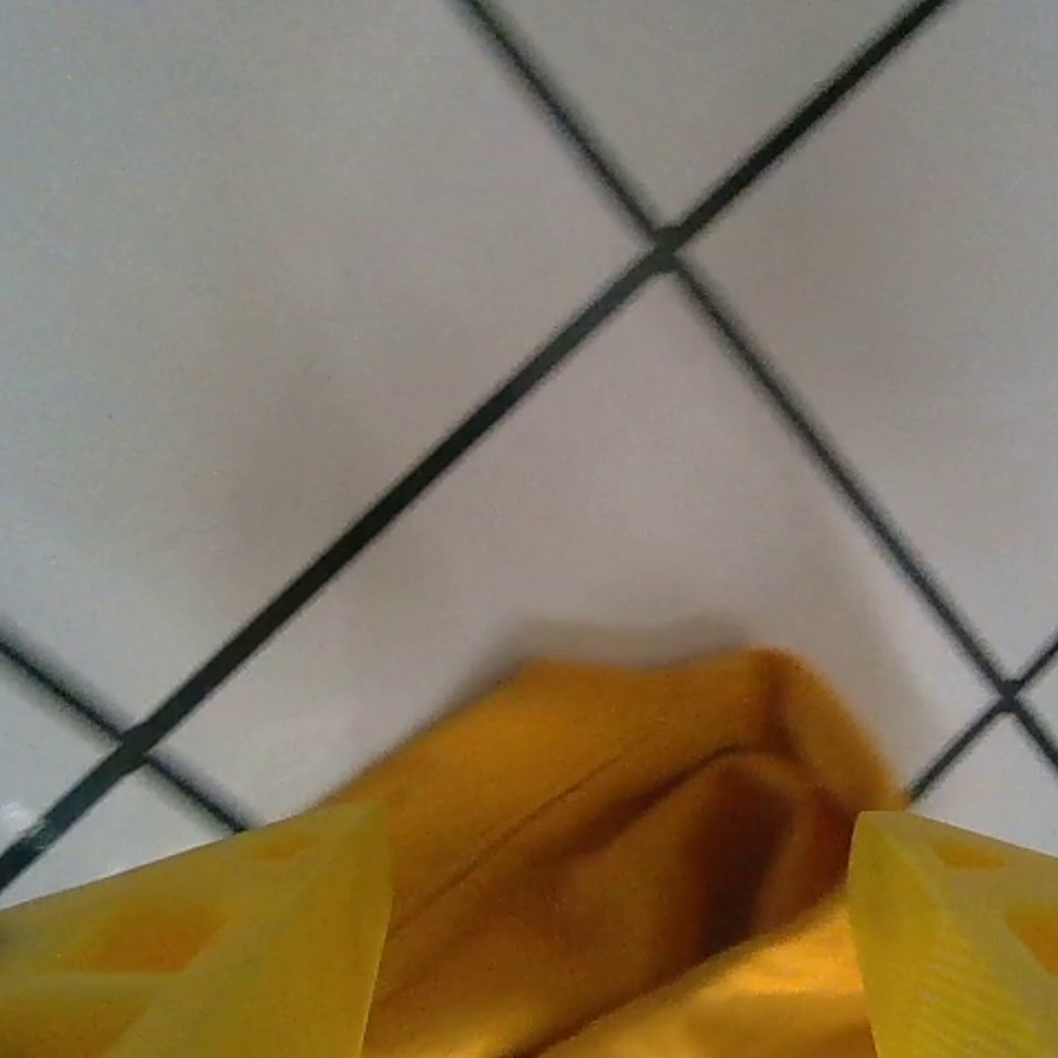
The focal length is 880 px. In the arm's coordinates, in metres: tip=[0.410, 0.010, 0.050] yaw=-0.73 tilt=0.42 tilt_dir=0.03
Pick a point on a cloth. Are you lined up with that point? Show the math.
Cloth: pixel (622, 843)
Where the gripper would land: (543, 731)
Gap right in the picture ≈ 0.010 m
Gap up in the picture ≈ -0.018 m
Picture right, in the arm's axes = (cos(yaw), sin(yaw)) = (cos(-0.73), sin(-0.73)) = (0.745, -0.667)
Picture up, in the arm's axes = (-sin(yaw), cos(yaw)) = (0.667, 0.745)
Move = gap right * picture right + gap up * picture up = 0.010 * (0.745, -0.667) + (-0.018) * (0.667, 0.745) = (-0.005, -0.020) m
Target = tip + move = (0.410, 0.010) + (-0.005, -0.020) = (0.405, -0.010) m
Distance to move = sqrt((-0.005)^2 + (-0.020)^2) = 0.021 m
Lined up (within 0.02 m)? 0.021 >= 0.02, so no
